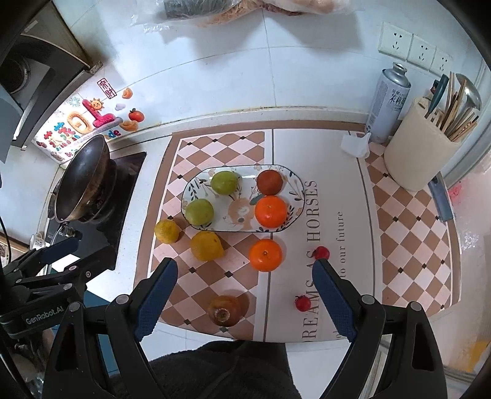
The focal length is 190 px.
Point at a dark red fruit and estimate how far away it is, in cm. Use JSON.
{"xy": [270, 182], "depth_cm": 37.7}
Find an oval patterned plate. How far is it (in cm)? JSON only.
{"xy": [294, 187], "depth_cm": 40.6}
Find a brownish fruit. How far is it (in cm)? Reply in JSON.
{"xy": [223, 310], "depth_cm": 30.0}
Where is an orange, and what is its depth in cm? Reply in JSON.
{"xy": [270, 211], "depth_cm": 35.3}
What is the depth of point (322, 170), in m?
0.43
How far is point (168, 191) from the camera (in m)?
0.49
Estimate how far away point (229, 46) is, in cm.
31.0
